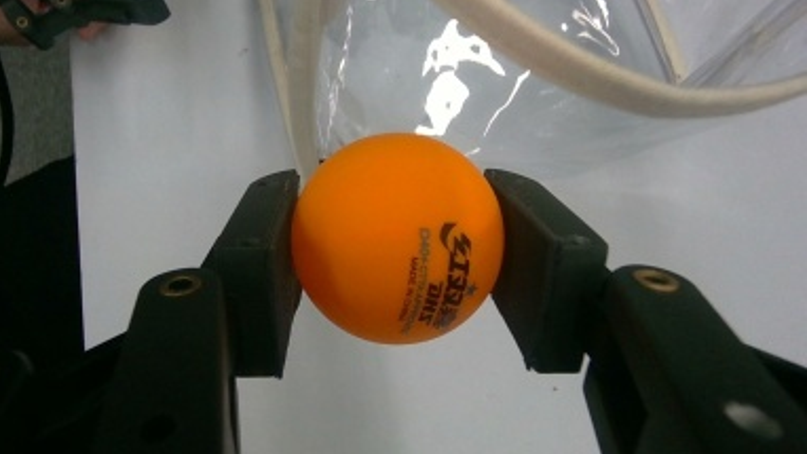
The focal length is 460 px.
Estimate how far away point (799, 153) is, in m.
0.270
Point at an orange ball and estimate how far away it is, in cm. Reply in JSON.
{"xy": [398, 235], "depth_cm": 8.4}
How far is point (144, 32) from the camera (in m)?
0.336
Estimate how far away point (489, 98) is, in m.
0.296
